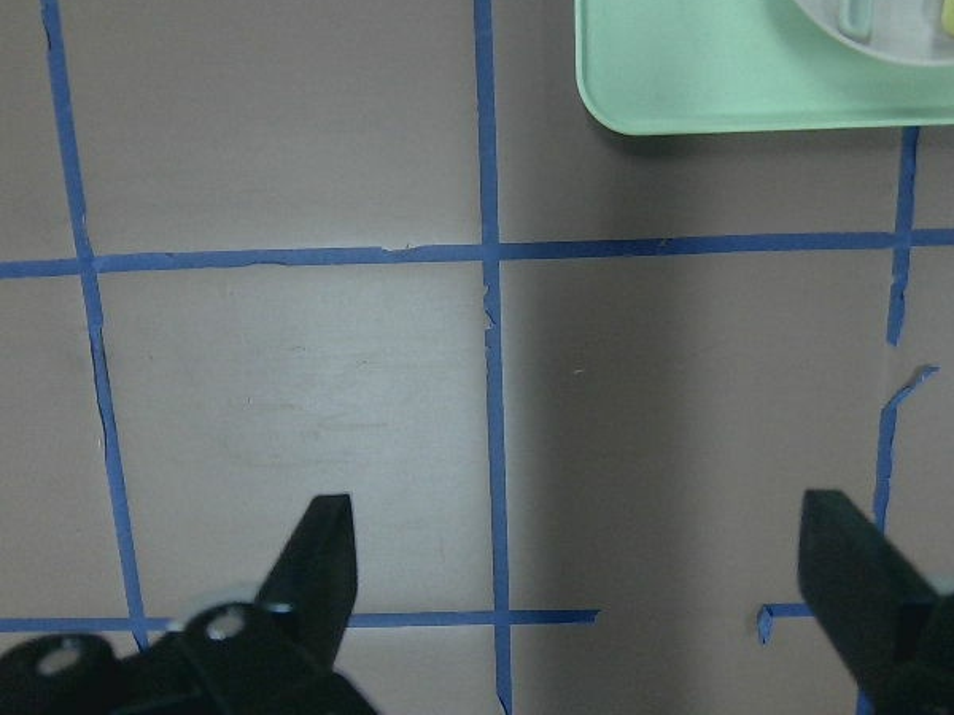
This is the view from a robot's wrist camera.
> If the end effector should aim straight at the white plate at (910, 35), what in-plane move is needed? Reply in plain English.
The in-plane displacement between the gripper axis and the white plate amounts to 19.7 centimetres to the right and 14.7 centimetres up.
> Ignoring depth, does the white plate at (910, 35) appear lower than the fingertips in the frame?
No.
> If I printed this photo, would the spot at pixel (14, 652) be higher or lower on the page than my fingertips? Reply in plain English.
The spot at pixel (14, 652) is lower in the photo.
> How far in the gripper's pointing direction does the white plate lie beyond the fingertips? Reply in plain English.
Measured along the approach axis, the fingertips are short of the white plate by 29.2 centimetres.
